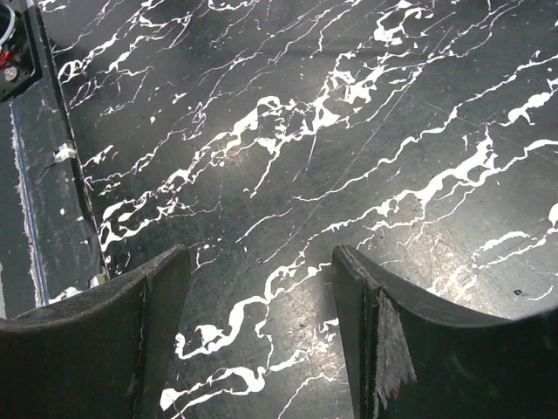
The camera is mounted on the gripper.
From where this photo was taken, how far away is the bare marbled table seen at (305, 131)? The estimated depth of the bare marbled table seen at (305, 131) from the camera is 281 millimetres.
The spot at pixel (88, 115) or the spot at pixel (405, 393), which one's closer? Of the spot at pixel (405, 393) and the spot at pixel (88, 115), the camera is closer to the spot at pixel (405, 393).
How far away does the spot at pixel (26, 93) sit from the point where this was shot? From the lens, the spot at pixel (26, 93) is about 424 millimetres away.
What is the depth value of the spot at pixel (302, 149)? From the lens, the spot at pixel (302, 149) is about 278 millimetres away.
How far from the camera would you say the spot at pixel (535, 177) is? Judging by eye, the spot at pixel (535, 177) is 219 millimetres from the camera.
